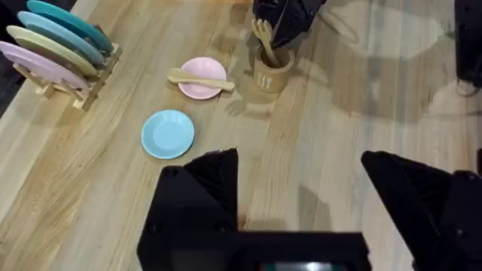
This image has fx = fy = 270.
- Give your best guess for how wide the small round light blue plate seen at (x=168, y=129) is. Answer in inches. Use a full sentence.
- The small round light blue plate seen at (x=168, y=129) is approximately 3.0in in width.
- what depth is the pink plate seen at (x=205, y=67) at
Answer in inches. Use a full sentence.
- The photo places the pink plate seen at (x=205, y=67) at a depth of 18.0in.
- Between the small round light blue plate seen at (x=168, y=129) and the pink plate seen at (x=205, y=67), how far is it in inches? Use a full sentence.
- In the real scene, the pink plate seen at (x=205, y=67) and the small round light blue plate seen at (x=168, y=129) are separated by 4.8in, point to point.
